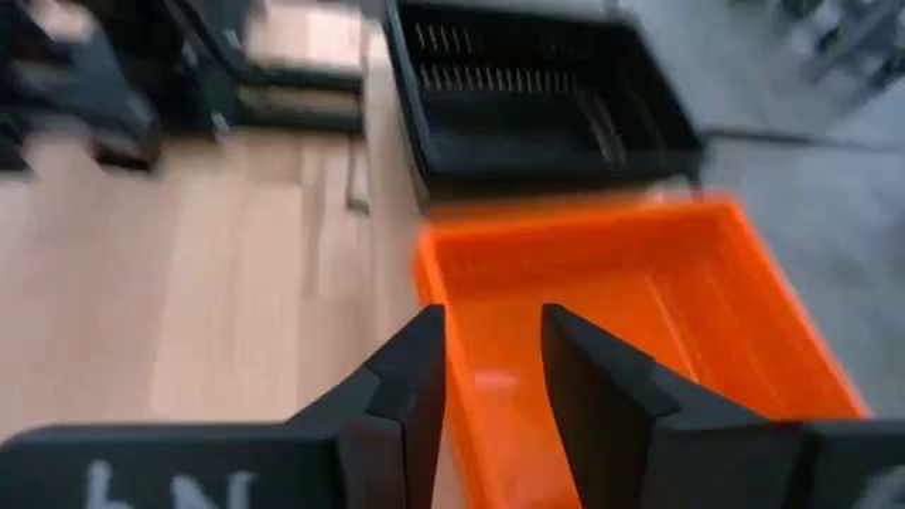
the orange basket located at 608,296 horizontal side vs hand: Right.
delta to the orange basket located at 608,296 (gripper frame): Right: 8.3 cm, down: 6.3 cm, forward: 14.8 cm.
